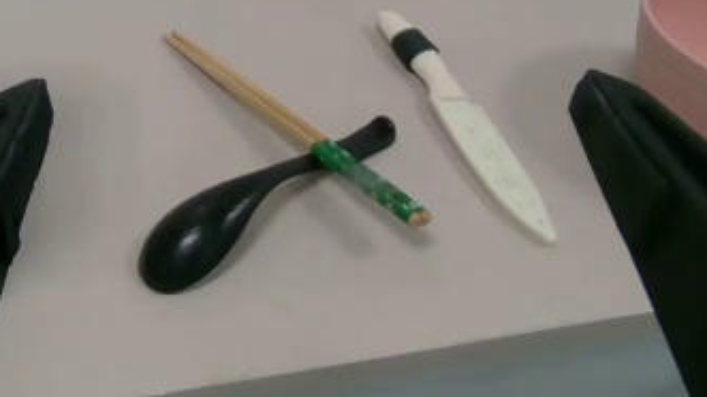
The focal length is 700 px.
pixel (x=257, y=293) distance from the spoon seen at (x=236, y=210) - 4.0 centimeters
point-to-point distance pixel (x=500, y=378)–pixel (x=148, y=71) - 27.5 centimeters
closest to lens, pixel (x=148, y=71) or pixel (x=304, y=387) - pixel (x=304, y=387)
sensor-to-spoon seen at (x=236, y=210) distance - 33.0 centimeters
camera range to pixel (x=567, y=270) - 35.5 centimeters
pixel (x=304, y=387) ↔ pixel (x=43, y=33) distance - 31.3 centimeters
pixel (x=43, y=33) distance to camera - 45.7 centimeters
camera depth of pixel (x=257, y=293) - 32.7 centimeters
